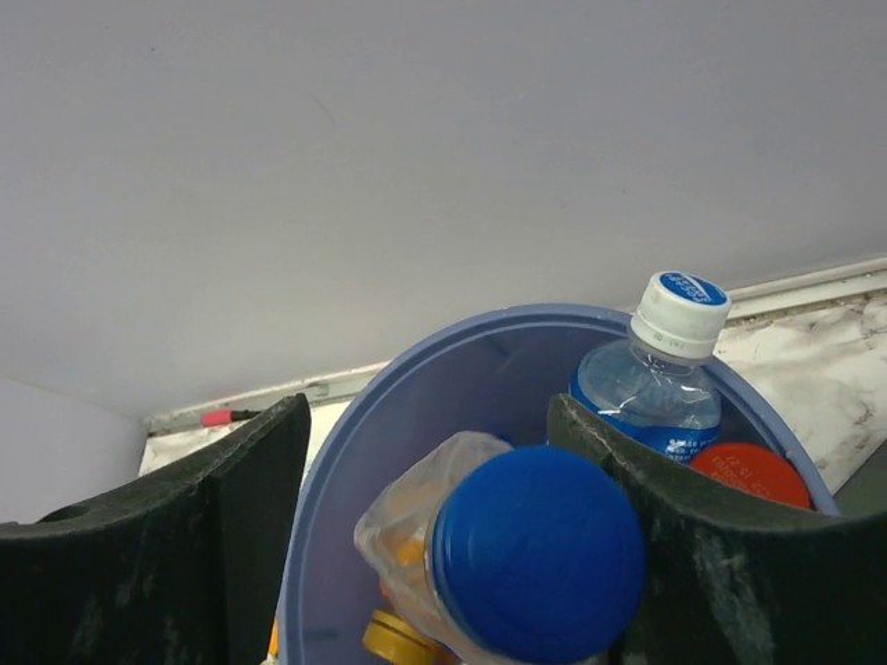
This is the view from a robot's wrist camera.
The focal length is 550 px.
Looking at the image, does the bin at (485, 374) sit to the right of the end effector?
yes
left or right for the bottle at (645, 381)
right
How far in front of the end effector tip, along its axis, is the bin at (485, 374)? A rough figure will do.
10 cm
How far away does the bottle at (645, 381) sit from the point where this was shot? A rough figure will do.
20 cm
